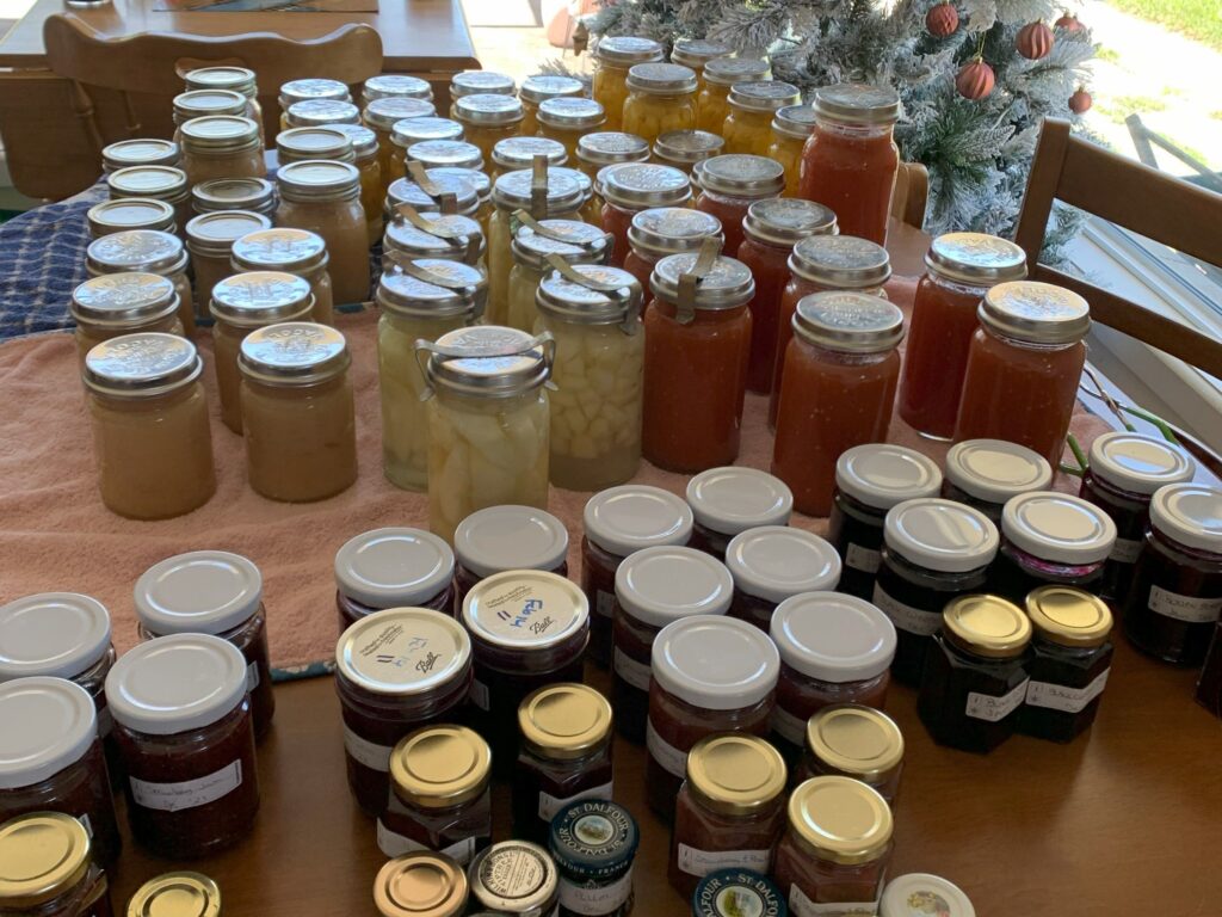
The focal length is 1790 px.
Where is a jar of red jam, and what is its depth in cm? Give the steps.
Pixel: (185, 744)
Endpoints: (174, 633), (199, 856)
Size in the image = sqrt((199 - 174)^2 + (856 - 633)^2) = 224 px
Actual size: about 11.8 cm
Distance from the camera = focal length * actual size / size in the image = 1790 * 11.8 / 224 = 94.3 cm
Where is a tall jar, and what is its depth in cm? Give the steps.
Pixel: (833, 391)
Endpoints: (800, 510), (863, 295)
Size in the image = sqrt((863 - 800)^2 + (510 - 295)^2) = 224 px
Actual size: about 15.6 cm
Distance from the camera = focal length * actual size / size in the image = 1790 * 15.6 / 224 = 124.7 cm
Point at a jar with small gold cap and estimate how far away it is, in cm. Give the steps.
Pixel: (727, 808)
Endpoints: (690, 897), (757, 736)
Size in the image = sqrt((757 - 690)^2 + (897 - 736)^2) = 174 px
Actual size: about 9.1 cm
Distance from the camera = focal length * actual size / size in the image = 1790 * 9.1 / 174 = 93.6 cm
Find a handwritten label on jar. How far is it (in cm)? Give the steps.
Pixel: (187, 791)
Endpoints: (133, 799), (241, 779)
Size in the image = sqrt((241 - 133)^2 + (799 - 779)^2) = 110 px
Actual size: about 5.8 cm
Distance from the camera = focal length * actual size / size in the image = 1790 * 5.8 / 110 = 94.4 cm
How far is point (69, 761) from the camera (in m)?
0.90
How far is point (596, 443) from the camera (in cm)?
127.3
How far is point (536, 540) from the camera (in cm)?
108.5
